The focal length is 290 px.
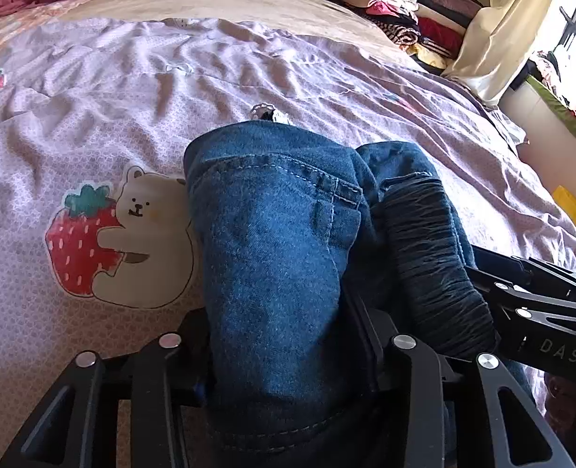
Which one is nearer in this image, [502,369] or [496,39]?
[502,369]

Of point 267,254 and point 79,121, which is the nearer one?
point 267,254

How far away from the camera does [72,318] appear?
103 millimetres

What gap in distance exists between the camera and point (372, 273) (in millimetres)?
112

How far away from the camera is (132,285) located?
0.12 m

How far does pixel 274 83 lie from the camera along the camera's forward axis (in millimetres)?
273

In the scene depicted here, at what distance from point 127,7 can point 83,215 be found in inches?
26.00

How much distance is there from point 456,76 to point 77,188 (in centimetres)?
175.0

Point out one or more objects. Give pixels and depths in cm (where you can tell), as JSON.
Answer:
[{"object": "cream curtain", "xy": [517, 6]}, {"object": "lilac bedspread", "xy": [50, 114], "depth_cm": 15.7}, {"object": "blue denim pants", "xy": [286, 246], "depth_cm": 9.1}]

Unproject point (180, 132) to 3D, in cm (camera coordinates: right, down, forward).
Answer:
(-7.6, -7.1, 18.7)

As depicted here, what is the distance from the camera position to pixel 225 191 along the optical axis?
9.5 centimetres

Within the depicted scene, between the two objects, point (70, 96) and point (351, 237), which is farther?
point (70, 96)

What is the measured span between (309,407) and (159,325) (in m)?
0.08

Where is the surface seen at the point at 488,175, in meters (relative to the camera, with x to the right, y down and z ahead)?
(0.262, -0.072, 0.309)

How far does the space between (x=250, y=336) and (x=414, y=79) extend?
1.818ft

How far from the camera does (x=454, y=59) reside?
4.149 feet

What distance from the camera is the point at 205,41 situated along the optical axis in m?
0.32

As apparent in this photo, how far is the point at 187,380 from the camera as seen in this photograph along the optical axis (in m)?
0.07
